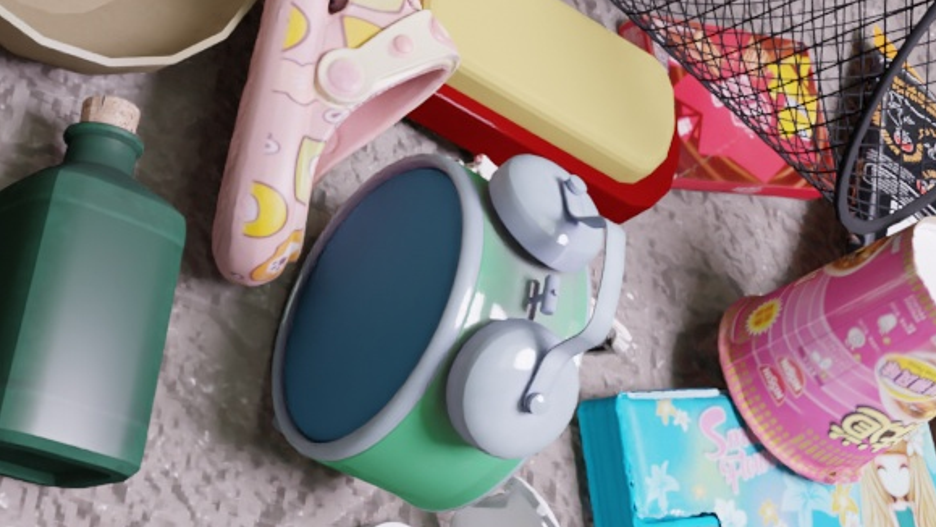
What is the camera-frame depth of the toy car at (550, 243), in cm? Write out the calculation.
Edges: (523, 154), (592, 350)
Actual span across the line of sight ≈ 9.2 cm
Span in the image = sqrt((592 - 523)^2 + (350 - 154)^2) = 208 px
Focal length ≈ 1480 px
Distance from the camera = focal length * actual span / span in the image = 1480 * 9.2 / 208 = 65.5 cm
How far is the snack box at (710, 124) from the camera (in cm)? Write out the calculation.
Edges: (617, 25), (809, 200)
Actual span across the line of sight ≈ 13.8 cm
Span in the image = sqrt((809 - 617)^2 + (200 - 25)^2) = 260 px
Distance from the camera = focal length * actual span / span in the image = 1480 * 13.8 / 260 = 78.6 cm
